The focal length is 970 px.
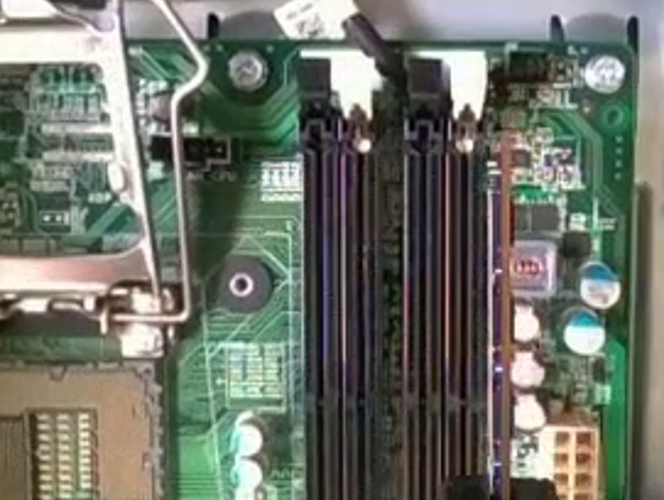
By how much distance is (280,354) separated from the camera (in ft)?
0.663

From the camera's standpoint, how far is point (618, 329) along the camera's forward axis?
0.641 ft

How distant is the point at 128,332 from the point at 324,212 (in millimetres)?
47

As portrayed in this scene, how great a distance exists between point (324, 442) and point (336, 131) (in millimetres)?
63

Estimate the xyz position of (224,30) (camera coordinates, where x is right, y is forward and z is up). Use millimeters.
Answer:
(-22, 205, 46)

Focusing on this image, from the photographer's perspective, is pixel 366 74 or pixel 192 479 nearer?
pixel 366 74

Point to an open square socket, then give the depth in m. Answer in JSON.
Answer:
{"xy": [67, 447], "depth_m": 0.207}

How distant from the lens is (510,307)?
19.0 centimetres

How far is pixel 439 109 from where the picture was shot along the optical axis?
0.179m

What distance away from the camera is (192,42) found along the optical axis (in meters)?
0.177

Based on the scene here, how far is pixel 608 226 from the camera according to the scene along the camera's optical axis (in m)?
0.194

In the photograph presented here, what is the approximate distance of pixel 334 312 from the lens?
19.5cm

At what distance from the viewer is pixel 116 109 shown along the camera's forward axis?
0.181 meters

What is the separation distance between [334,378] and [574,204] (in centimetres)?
6.0

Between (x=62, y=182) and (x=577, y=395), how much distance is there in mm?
112

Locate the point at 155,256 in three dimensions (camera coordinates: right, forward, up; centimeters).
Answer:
(-3.4, 19.2, -0.1)
